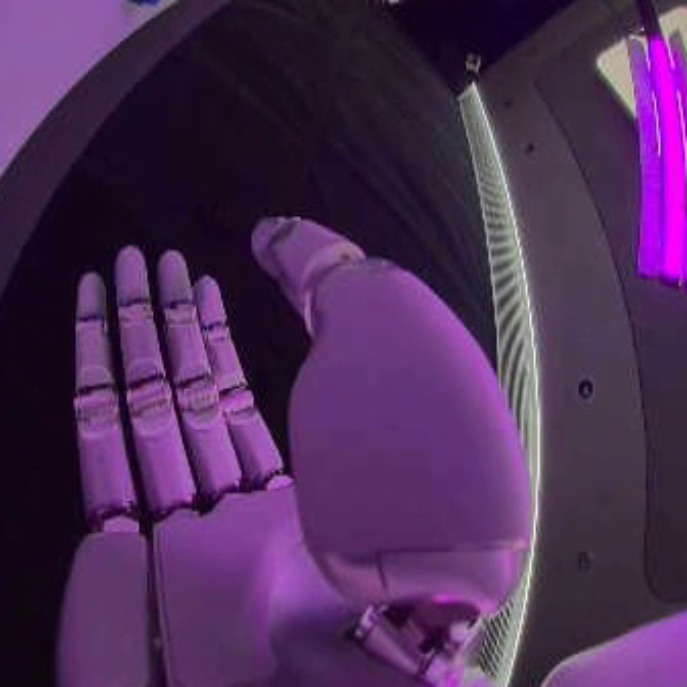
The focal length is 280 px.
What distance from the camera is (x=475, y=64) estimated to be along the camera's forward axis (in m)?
1.920

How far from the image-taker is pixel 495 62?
73.21 inches

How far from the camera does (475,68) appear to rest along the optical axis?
194.8 centimetres

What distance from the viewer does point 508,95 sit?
179.4 cm
